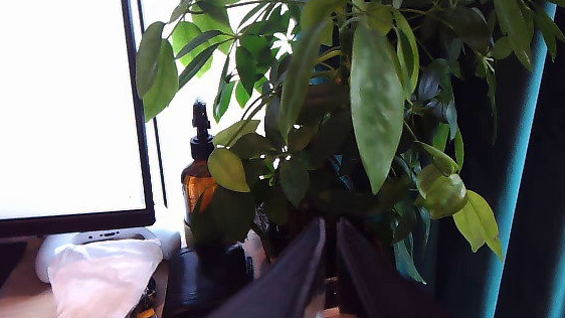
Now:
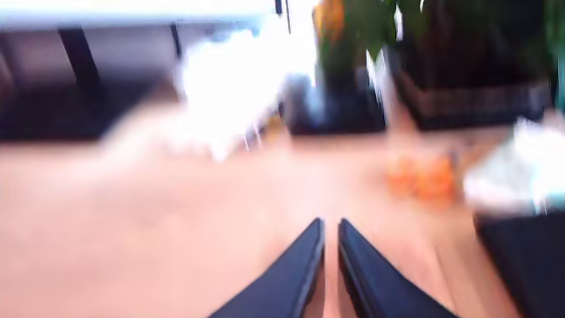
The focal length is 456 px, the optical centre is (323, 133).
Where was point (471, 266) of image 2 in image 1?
out of view
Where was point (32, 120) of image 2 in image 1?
out of view
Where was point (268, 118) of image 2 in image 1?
[139, 300]
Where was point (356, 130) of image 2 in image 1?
hidden
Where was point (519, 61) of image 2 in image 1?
[362, 235]
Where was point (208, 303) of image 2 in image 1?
out of view
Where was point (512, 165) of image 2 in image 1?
out of view
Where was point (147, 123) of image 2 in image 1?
out of view
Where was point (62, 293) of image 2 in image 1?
out of view
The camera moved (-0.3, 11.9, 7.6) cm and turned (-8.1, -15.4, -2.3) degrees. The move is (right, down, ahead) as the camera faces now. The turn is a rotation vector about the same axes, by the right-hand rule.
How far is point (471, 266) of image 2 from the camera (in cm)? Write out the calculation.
In image 1: out of view, so can't triangulate
Estimated depth ≈ 28.0 cm
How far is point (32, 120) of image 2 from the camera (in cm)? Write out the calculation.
In image 1: out of view, so can't triangulate
Estimated depth ≈ 49.5 cm
